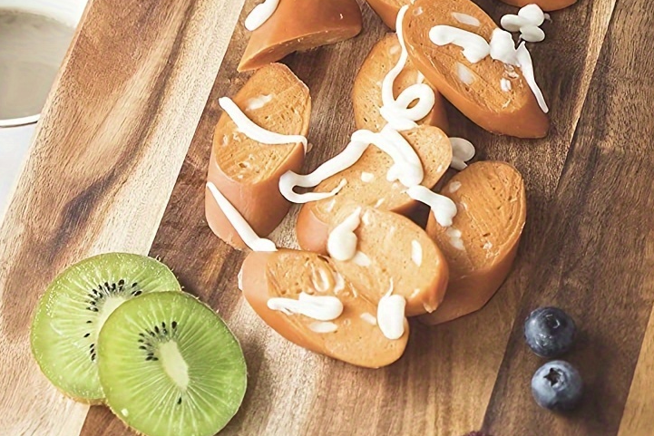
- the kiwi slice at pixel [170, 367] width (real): 4.4 cm
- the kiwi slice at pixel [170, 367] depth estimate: 64.3 cm
